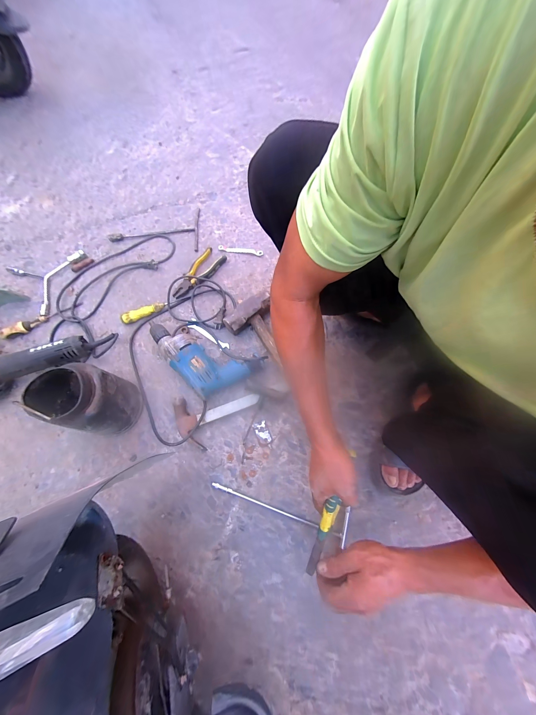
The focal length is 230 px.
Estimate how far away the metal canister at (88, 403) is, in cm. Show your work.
Edge pixels: (25, 387), (141, 413)
True size parallel to the image plane: about 25.6 cm
Size in the image = sqrt((141 - 25)^2 + (413 - 387)^2) = 119 px
Depth = focal length * true size / size in the image = 230 * 25.6 / 119 = 49.5 cm
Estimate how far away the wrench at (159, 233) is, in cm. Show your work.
Edge pixels: (108, 236), (199, 241)
True size parallel to the image plane: about 29.7 cm
Size in the image = sqrt((199 - 108)^2 + (241 - 236)^2) = 91 px
Depth = focal length * true size / size in the image = 230 * 29.7 / 91 = 75.1 cm
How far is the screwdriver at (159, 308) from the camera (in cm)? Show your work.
Edge pixels: (120, 320), (188, 298)
True size parallel to the image plane: about 19.9 cm
Size in the image = sqrt((188 - 120)^2 + (320 - 298)^2) = 71 px
Depth = focal length * true size / size in the image = 230 * 19.9 / 71 = 64.5 cm
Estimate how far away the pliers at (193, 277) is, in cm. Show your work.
Edge pixels: (173, 297), (226, 256)
True size parallel to the image plane: about 19.6 cm
Size in the image = sqrt((226 - 173)^2 + (297 - 256)^2) = 67 px
Depth = focal length * true size / size in the image = 230 * 19.6 / 67 = 67.3 cm
